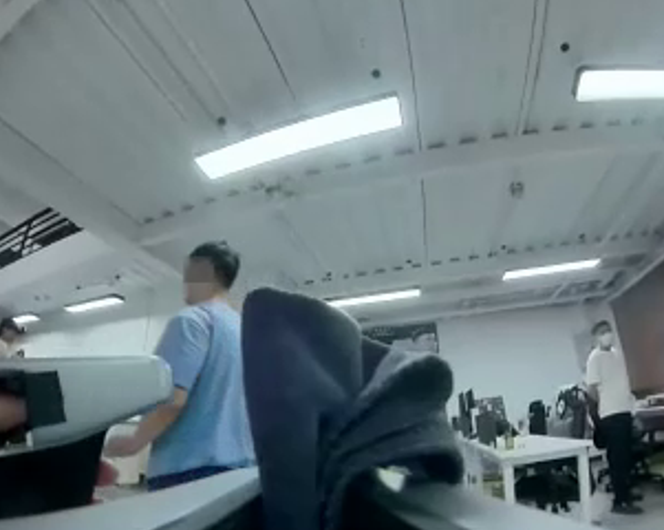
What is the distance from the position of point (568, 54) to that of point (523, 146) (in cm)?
70.2

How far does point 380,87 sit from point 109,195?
2.393 meters

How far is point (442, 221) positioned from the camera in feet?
10.940

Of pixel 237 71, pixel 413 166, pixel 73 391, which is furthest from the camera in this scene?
pixel 413 166

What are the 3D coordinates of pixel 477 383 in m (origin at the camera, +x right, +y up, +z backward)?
(2.204, -1.720, -4.576)

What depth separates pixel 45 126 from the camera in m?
1.842

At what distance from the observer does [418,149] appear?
2410 millimetres

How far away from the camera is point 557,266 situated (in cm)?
347.6

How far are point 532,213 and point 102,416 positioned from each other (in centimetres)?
381.9

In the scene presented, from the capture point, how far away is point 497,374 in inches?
179.10

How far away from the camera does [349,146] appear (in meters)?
2.374

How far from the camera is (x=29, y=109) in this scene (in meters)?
1.685

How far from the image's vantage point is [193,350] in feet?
2.741

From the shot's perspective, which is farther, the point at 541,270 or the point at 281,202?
the point at 541,270

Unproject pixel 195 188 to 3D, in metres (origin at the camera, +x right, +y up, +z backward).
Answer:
(-1.141, 0.662, -2.657)

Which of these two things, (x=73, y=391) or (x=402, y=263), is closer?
(x=73, y=391)

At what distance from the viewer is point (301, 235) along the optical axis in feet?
11.285

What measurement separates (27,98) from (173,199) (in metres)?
1.407

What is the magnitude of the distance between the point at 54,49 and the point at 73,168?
108.6 cm

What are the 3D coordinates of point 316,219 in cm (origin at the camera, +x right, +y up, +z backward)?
(-14.7, 44.1, -322.0)

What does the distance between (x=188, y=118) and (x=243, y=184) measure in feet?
2.436

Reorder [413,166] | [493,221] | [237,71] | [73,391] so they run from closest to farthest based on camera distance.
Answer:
1. [73,391]
2. [237,71]
3. [413,166]
4. [493,221]

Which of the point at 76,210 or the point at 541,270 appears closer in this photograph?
the point at 76,210
